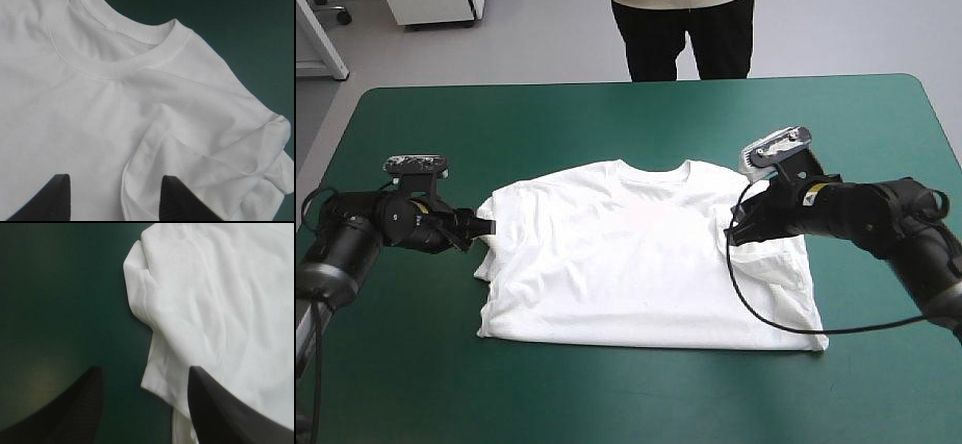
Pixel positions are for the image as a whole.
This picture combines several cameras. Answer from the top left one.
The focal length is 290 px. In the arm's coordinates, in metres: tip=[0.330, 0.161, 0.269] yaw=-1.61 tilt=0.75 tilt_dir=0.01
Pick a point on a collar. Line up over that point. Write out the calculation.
Collar: at (124, 68)
Spot straight below the gripper: (119, 220)
Error right in the picture ≈ 0.005 m
Error up in the picture ≈ 0.168 m
Picture right, in the arm's axes = (cos(yaw), sin(yaw)) = (cos(-1.61), sin(-1.61)) = (-0.039, -0.999)
Picture up, in the arm's axes = (-sin(yaw), cos(yaw)) = (0.999, -0.039)
Move = error right × picture right + error up × picture up = 0.005 × (-0.039, -0.999) + 0.168 × (0.999, -0.039) = (0.168, -0.012) m
Goal = tip + move = (0.330, 0.161) + (0.168, -0.012) = (0.498, 0.149) m
Length of the move = √(0.168² + (-0.012)²) = 0.168 m
Lined up already (within 0.02 m)? 0.168 ≥ 0.02, so no
